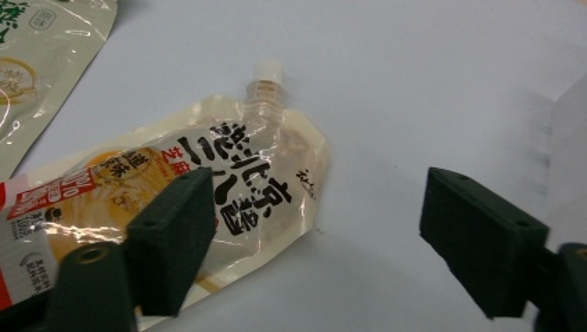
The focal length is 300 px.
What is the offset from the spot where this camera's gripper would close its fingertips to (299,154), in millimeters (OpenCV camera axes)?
(-5, -13, 52)

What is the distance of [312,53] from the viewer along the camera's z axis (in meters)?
0.211

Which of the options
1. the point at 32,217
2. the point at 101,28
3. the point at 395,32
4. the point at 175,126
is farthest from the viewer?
the point at 395,32

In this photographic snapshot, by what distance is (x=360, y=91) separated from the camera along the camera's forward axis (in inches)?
7.76

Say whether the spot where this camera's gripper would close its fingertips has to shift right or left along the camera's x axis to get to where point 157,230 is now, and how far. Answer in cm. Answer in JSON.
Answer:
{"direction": "left", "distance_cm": 3.7}

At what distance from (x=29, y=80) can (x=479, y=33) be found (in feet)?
1.030

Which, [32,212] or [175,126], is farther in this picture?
[175,126]

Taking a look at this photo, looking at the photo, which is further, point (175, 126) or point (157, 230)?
point (175, 126)

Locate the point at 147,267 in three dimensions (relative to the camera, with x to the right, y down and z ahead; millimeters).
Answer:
(-31, 22, 64)

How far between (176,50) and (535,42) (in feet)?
0.931

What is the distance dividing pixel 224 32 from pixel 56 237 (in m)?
0.160

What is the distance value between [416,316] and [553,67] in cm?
23.1

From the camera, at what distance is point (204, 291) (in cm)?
12.8

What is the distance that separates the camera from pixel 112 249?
0.204ft

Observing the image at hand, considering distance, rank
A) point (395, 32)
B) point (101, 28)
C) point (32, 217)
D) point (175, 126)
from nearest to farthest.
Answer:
point (32, 217) < point (175, 126) < point (101, 28) < point (395, 32)

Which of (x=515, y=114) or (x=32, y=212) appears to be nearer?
(x=32, y=212)

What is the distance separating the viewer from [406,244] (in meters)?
0.149

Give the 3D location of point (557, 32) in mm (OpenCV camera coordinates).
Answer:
(229, -115, 259)

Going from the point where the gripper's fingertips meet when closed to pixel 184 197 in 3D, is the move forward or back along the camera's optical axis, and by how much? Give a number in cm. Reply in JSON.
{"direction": "back", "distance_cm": 3.7}

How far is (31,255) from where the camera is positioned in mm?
122

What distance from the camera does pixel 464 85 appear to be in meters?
0.212

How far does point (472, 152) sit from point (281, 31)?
0.502 feet

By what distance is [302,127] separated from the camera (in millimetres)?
177

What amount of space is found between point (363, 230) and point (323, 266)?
0.091 feet

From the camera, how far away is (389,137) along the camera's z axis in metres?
0.181

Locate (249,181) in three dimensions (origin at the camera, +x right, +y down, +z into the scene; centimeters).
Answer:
(-2.1, 0.8, 14.9)

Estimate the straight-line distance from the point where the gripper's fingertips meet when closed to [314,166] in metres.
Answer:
0.053
